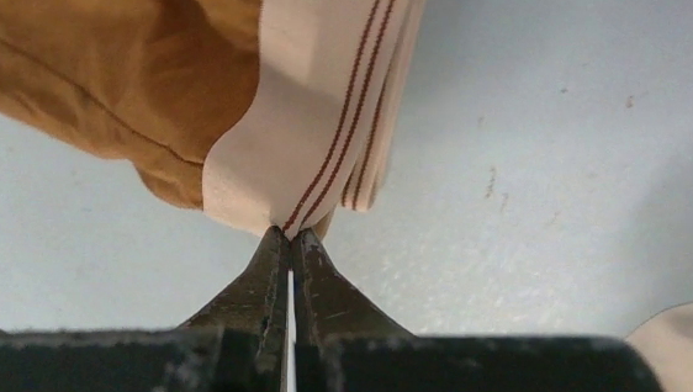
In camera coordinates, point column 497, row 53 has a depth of 5.2 inches.
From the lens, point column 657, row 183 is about 5.2 inches away.
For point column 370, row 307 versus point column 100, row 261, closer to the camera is point column 370, row 307.
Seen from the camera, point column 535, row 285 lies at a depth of 6.2 inches.
